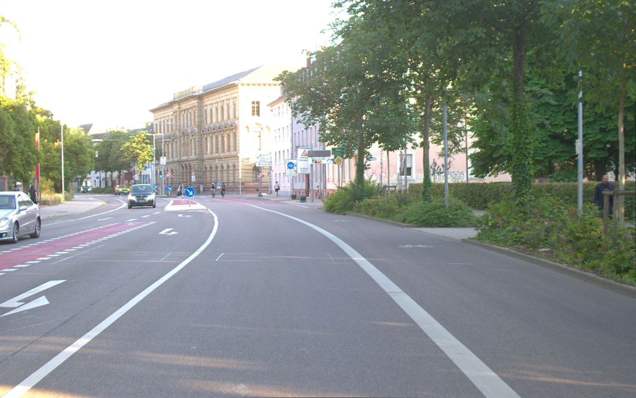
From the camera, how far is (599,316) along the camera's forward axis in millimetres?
13393

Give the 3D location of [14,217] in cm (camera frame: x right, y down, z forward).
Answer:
(-801, 59, 3021)

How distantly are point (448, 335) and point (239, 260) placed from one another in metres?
10.9

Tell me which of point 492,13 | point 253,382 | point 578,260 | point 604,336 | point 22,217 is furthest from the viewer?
point 22,217

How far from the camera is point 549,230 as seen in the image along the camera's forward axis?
23.2 m

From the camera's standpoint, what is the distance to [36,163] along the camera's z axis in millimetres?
67951

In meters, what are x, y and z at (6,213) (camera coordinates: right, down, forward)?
(-8.29, 0.50, 30.46)

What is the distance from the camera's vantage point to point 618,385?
885cm

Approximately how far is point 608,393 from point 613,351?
213 cm

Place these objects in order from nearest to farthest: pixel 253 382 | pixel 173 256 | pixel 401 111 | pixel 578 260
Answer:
pixel 253 382 < pixel 578 260 < pixel 173 256 < pixel 401 111

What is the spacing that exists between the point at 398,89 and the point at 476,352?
3090 centimetres

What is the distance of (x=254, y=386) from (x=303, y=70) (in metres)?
48.4

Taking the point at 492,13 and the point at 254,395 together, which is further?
the point at 492,13

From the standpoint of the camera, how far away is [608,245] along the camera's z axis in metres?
20.2

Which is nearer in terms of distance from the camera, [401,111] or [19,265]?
[19,265]

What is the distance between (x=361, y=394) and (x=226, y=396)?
0.98 metres

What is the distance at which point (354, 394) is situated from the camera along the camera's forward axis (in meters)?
8.22

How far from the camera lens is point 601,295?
1574cm

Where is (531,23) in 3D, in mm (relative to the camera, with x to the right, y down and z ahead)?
(4933, -3882, 25941)

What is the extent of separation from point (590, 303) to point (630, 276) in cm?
255

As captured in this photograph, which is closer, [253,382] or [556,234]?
[253,382]

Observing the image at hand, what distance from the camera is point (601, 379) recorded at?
358 inches

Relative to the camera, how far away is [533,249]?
78.4 ft
